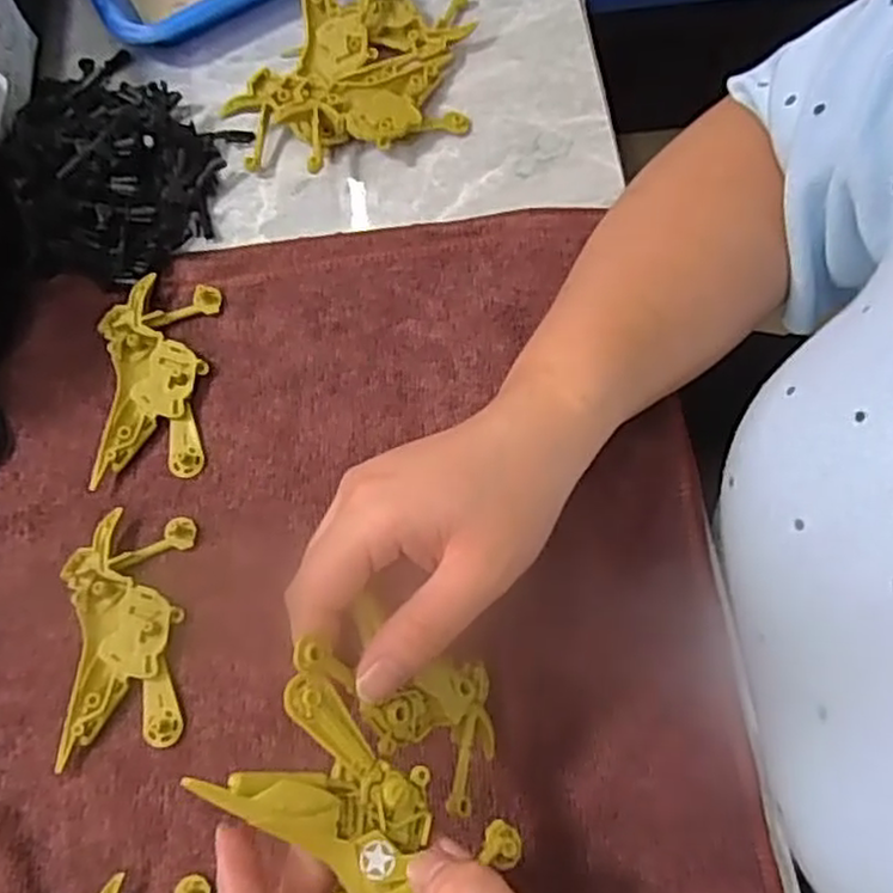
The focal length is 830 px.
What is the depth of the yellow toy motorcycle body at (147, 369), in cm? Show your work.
Edge pixels: (143, 277), (120, 474)
Actual size ≈ 9.6 cm
Size in the image = √((143 − 120)² + (474 − 277)²) = 198 px
Distance = focal length × actual size / size in the image = 830 × 9.6 / 198 = 40.2 cm
